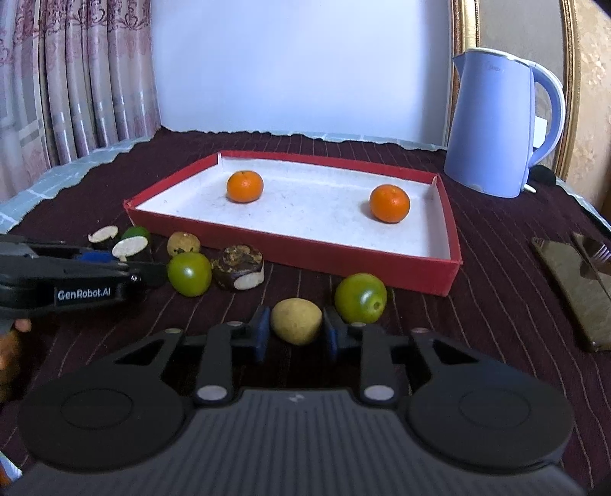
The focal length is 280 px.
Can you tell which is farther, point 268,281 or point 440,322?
point 268,281

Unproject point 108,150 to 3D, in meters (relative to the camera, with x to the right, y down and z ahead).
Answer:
(-0.595, -0.296, 0.722)

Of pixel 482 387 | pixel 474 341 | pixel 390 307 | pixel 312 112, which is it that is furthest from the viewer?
pixel 312 112

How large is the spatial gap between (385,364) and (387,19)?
37.48 inches

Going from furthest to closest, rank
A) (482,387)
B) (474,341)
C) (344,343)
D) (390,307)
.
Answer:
(390,307), (474,341), (344,343), (482,387)

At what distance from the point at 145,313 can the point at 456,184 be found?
0.44 meters

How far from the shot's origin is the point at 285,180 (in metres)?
0.39

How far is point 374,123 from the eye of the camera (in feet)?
2.77

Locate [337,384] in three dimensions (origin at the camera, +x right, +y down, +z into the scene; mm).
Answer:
(22, 77, 141)

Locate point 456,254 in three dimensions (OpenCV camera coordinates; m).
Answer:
(0.120, 0.008, 0.189)

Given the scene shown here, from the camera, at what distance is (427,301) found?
0.628ft

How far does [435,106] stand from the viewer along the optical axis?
2.392 ft

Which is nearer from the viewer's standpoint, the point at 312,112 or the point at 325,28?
the point at 325,28

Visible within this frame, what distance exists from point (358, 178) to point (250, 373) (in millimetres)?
285

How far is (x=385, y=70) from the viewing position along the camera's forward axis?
2.408ft

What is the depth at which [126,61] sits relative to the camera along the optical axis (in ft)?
3.00

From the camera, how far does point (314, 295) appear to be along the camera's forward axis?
203mm

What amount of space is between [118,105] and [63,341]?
1233 millimetres

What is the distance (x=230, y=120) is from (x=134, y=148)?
1.603ft

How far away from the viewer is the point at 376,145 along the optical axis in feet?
1.81

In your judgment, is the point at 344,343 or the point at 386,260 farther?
the point at 386,260

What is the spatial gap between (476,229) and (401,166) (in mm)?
218

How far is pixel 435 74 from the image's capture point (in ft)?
2.21
